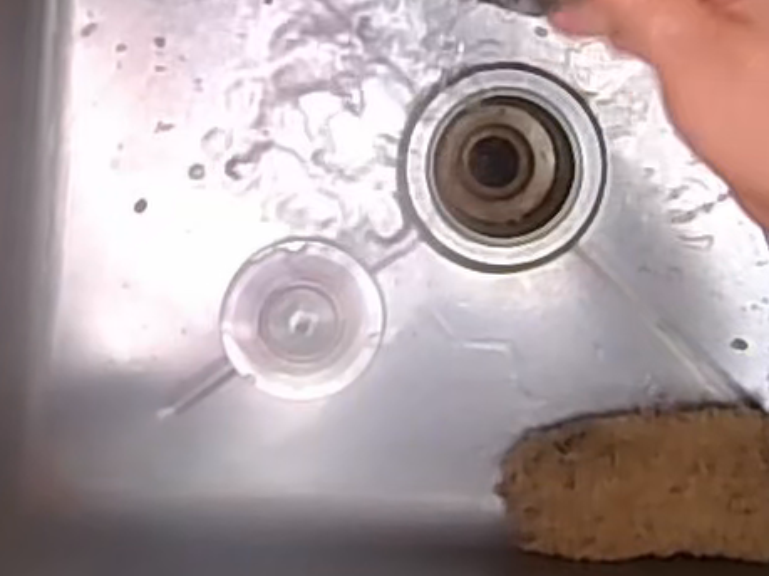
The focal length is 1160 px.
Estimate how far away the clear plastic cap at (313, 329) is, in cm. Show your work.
Endpoints: (218, 320), (386, 320)
Physical size: about 9.0 cm
Size in pixels = 386 - 218 = 168 px
Depth = focal length * physical size / size in pixels = 1160 * 9.0 / 168 = 62.1 cm
